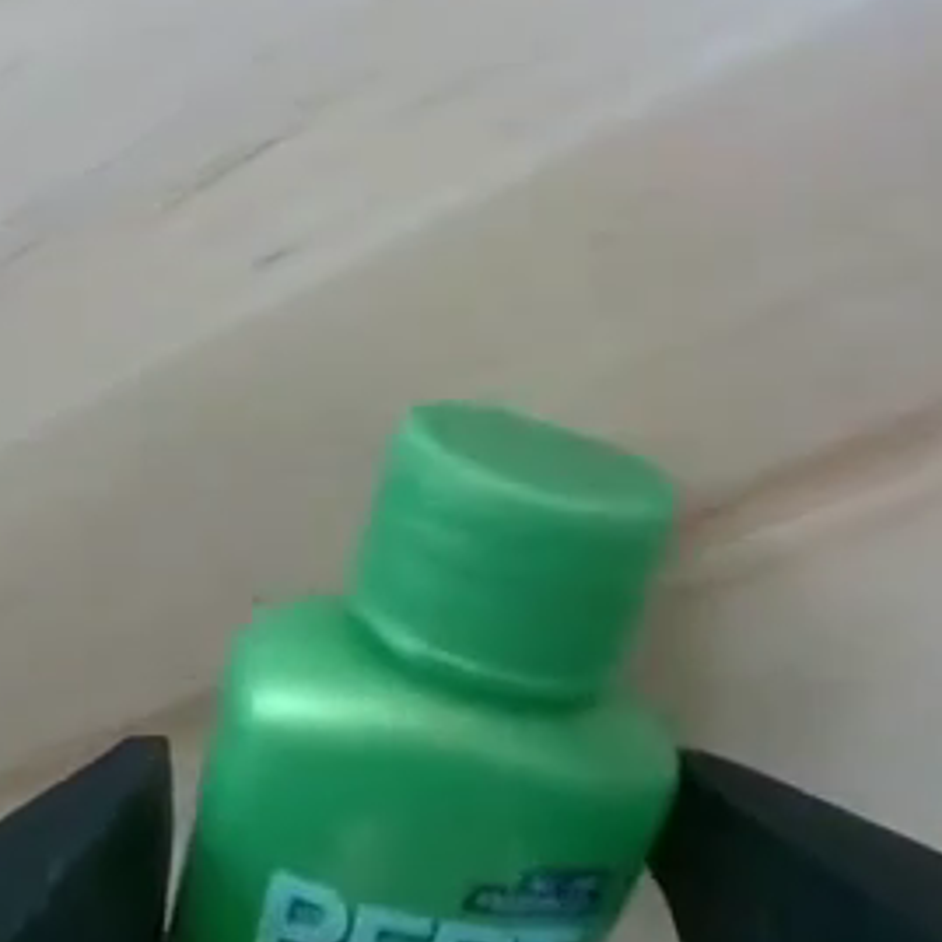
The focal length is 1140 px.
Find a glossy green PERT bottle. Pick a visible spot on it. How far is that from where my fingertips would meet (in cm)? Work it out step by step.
Where the fingertips would meet: pixel (422, 791), depth ~ 11.0 cm
Glossy green PERT bottle: pixel (414, 863), depth ~ 8.1 cm
Forward = object depth - fingertip depth = 8.1 - 11.0 = -2.9 cm
Right of the fingertips ~ -0.3 cm
Down from the fingertips ~ 0.0 cm
Distance = sqrt(forward**2 + right**2 + down**2) = sqrt((-2.9)**2 + (-0.3)**2 + 0.0**2) = 2.9 cm
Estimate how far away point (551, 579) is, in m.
0.080
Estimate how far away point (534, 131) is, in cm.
8.7
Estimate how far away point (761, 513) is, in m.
0.095
